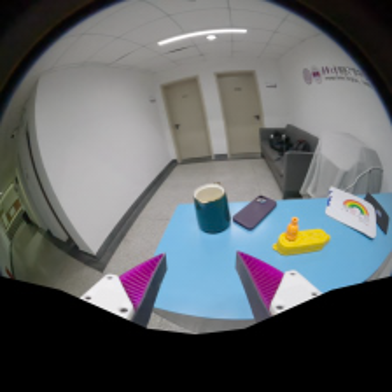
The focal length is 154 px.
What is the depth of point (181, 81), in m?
2.806
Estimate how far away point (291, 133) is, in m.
2.455
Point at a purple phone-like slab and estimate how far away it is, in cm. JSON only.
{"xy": [254, 212], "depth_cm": 46.9}
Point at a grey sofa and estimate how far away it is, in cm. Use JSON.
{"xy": [289, 161], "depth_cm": 149.0}
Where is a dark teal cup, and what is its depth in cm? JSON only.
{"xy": [210, 207], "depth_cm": 39.4}
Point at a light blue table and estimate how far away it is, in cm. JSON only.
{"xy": [210, 263], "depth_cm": 35.8}
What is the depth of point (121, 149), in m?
2.013
